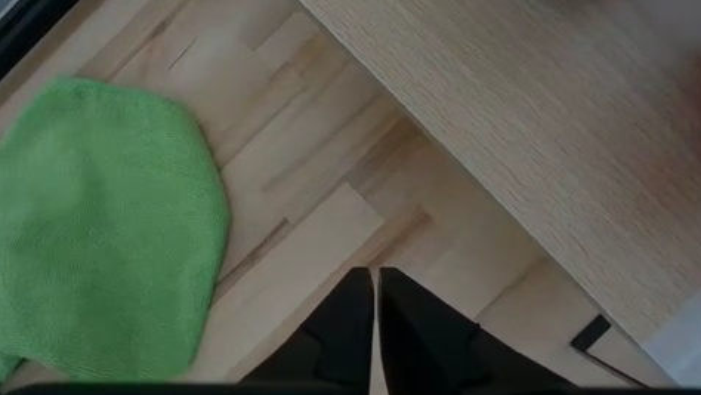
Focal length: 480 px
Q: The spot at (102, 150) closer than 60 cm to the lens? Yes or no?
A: yes
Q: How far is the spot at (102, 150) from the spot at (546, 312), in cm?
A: 34.4 cm
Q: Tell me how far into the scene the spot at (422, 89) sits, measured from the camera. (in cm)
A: The camera is 20.6 cm from the spot at (422, 89).
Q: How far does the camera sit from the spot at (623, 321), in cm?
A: The camera is 19.6 cm from the spot at (623, 321).
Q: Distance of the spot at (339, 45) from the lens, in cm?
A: Close to 21.1 cm.
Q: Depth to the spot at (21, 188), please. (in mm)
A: It's roughly 339 mm from the lens.
